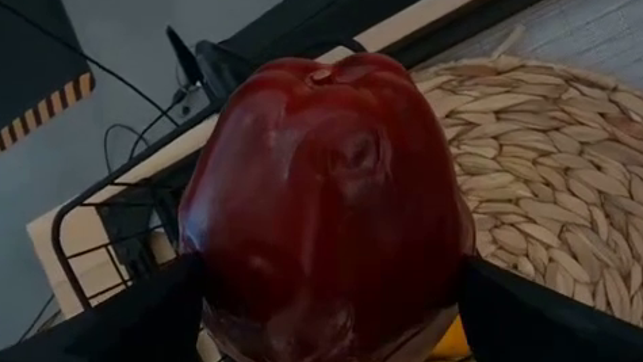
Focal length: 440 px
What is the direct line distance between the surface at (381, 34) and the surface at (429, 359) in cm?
Approx. 22.7 centimeters.
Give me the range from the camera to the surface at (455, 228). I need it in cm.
Approx. 10.1 centimeters.
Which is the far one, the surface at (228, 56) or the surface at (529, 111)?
The surface at (228, 56).
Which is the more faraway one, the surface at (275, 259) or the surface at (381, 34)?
The surface at (381, 34).
